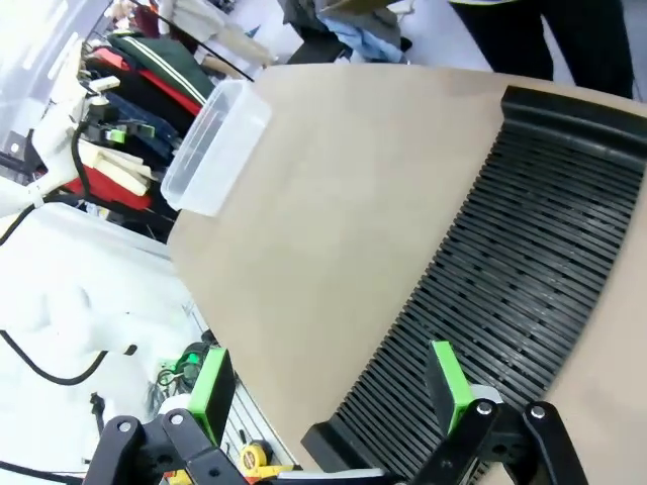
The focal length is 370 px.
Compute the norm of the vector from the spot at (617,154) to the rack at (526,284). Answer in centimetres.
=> Close to 16.6 centimetres.
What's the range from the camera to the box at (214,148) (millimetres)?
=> The depth is 731 millimetres.
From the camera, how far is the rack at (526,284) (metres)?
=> 0.308 metres.
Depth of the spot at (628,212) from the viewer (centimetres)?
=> Roughly 25.1 centimetres.
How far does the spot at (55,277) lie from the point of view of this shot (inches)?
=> Maybe 60.9 inches.
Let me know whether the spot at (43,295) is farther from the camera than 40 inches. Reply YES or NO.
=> NO
